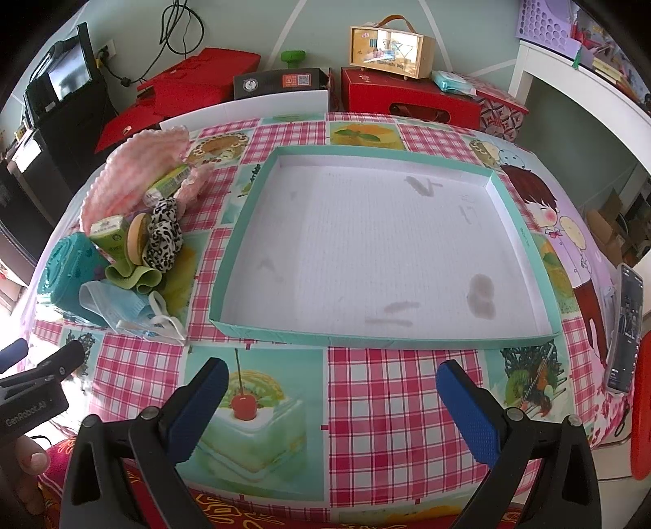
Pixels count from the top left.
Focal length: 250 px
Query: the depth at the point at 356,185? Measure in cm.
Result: Approximately 27.1 cm
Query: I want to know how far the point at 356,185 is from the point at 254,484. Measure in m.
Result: Approximately 0.304 m
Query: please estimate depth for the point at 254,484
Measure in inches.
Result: Approximately 5.0 in
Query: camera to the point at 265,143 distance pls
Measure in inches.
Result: Approximately 13.2 in
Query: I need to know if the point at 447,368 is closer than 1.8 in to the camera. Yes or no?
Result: No
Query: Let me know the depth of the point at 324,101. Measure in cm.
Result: Approximately 40.9 cm
